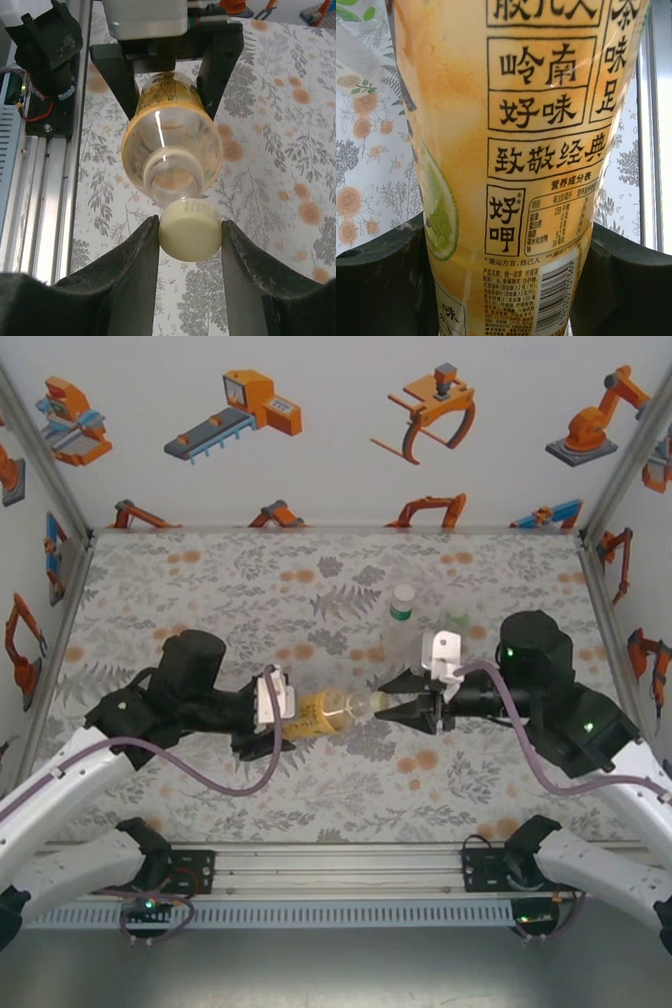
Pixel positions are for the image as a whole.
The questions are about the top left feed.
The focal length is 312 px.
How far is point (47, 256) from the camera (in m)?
0.420
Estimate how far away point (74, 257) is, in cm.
42.6
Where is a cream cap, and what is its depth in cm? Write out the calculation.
Location: (189, 228)
Edge pixels: (190, 198), (190, 261)
Size in the image = 261 - 198 = 63 px
Real size ≈ 3.0 cm
Distance = focal length * real size / size in the image = 312 * 3.0 / 63 = 14.9 cm
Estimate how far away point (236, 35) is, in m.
0.209
